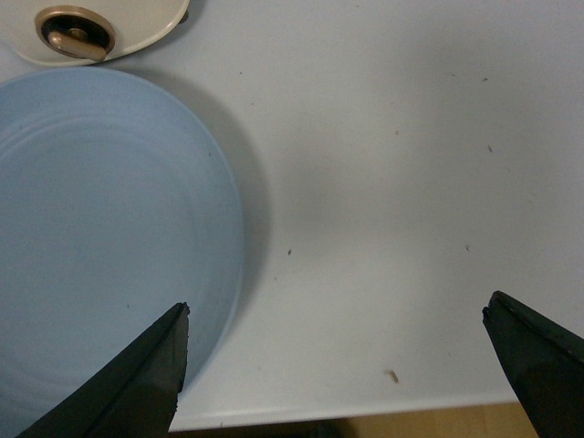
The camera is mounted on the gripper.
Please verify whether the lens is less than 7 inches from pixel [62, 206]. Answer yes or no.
no
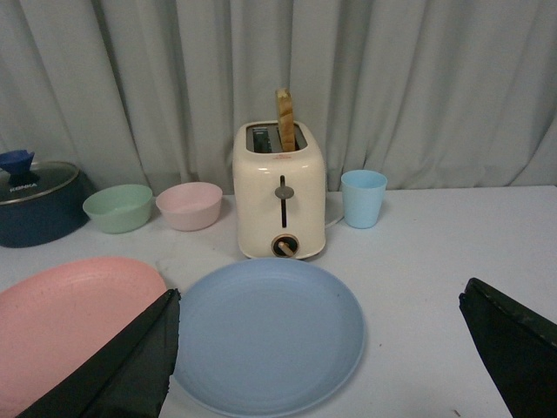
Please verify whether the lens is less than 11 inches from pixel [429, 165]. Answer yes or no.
no
